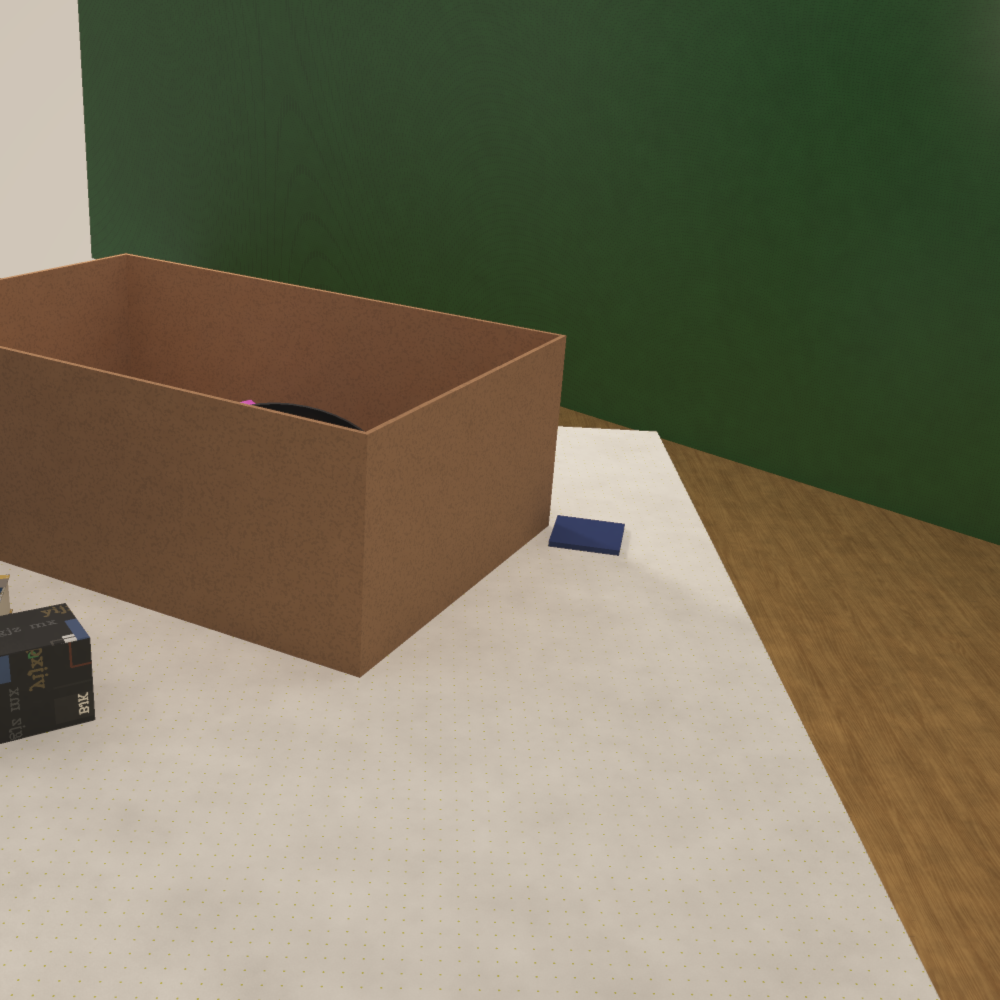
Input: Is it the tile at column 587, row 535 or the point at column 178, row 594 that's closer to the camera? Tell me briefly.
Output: The point at column 178, row 594.
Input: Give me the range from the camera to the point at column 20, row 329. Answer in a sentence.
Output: Its depth is about 1.40 meters.
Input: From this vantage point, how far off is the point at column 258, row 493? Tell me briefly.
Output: About 1.04 meters from the camera.
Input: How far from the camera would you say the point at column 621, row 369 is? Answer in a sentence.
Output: The depth is 4.30 meters.
